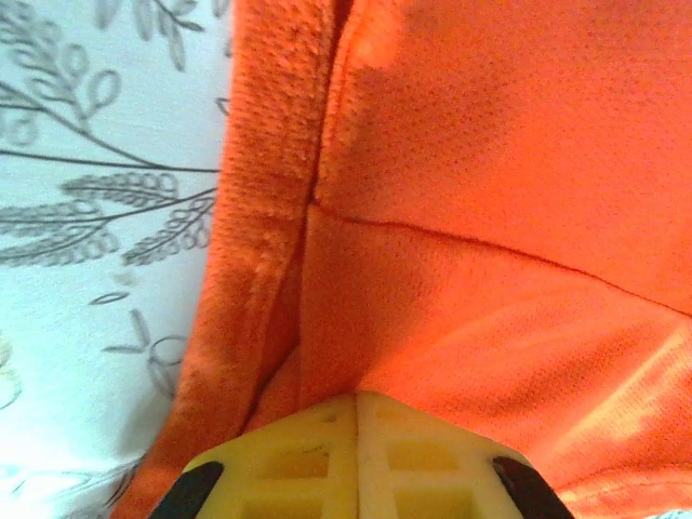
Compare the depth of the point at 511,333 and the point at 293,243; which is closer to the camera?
The point at 293,243.
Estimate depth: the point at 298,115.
About 2.6 inches.
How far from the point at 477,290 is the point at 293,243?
About 1.7 inches.
